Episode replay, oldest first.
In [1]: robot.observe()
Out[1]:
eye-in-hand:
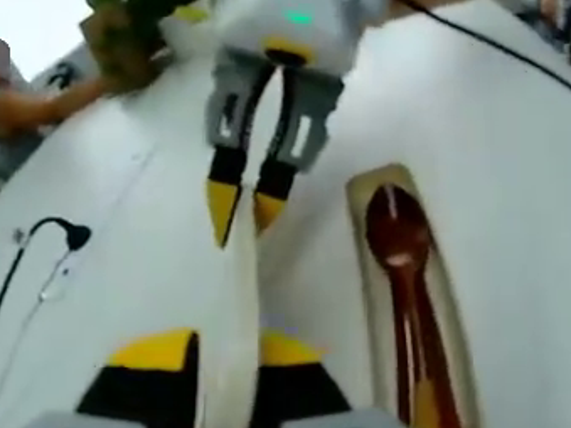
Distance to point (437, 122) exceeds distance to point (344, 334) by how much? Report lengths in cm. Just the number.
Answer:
10.3
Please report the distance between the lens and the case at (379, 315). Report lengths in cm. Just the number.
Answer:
20.3
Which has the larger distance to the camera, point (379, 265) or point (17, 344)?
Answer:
point (17, 344)
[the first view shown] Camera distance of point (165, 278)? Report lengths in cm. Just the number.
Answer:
28.9
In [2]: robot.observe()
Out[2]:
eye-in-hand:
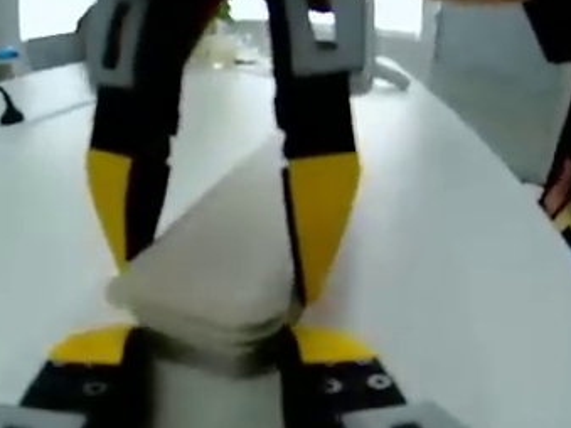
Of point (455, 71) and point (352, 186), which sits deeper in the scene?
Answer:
point (455, 71)
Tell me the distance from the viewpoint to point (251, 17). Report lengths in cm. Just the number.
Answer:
238.7
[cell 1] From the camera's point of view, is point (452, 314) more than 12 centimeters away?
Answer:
Yes
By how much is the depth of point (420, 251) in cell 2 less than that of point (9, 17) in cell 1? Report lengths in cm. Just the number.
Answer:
217.9
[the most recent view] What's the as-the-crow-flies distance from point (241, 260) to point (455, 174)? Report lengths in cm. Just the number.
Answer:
26.0
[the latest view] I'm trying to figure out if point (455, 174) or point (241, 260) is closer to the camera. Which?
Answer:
point (241, 260)
